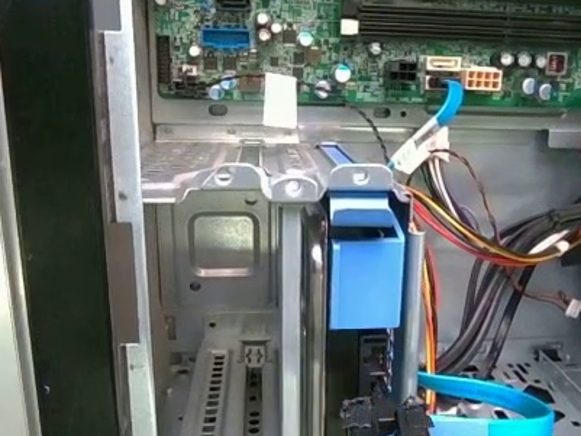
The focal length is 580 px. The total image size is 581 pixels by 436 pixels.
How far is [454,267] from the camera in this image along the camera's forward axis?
12.86 inches

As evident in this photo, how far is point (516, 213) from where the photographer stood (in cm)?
32.8

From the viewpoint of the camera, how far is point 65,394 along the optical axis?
0.149m

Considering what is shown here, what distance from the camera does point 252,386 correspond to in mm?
282

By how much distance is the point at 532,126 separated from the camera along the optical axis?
12.34 inches

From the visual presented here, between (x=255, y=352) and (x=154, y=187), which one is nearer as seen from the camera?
(x=154, y=187)

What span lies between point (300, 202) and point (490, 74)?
174 millimetres

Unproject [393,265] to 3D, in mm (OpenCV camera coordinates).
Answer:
(30, 14, 164)

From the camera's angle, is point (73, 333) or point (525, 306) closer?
point (73, 333)

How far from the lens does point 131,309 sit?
0.152 meters

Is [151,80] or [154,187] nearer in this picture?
[154,187]

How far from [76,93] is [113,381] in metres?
0.072

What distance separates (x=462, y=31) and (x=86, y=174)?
21.6cm

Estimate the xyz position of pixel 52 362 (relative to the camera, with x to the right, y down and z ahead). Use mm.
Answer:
(-59, 36, 147)

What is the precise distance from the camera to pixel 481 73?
0.284 metres

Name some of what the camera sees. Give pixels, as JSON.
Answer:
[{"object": "flat blue cable", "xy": [526, 428]}]

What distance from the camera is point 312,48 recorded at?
0.286 m

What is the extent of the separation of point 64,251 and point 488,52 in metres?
0.236
